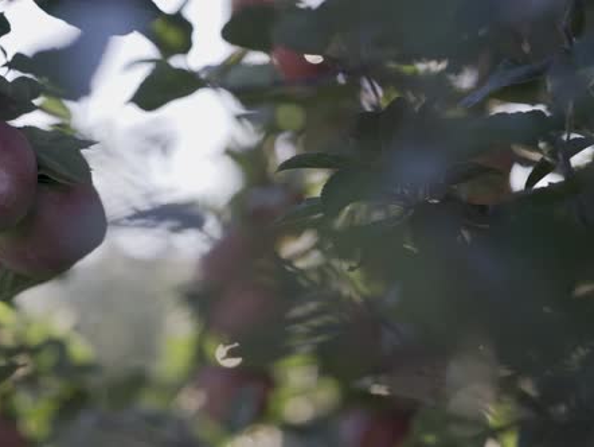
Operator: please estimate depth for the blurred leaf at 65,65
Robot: 108.6 cm
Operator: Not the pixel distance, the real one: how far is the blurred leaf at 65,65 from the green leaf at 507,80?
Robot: 29.8 cm
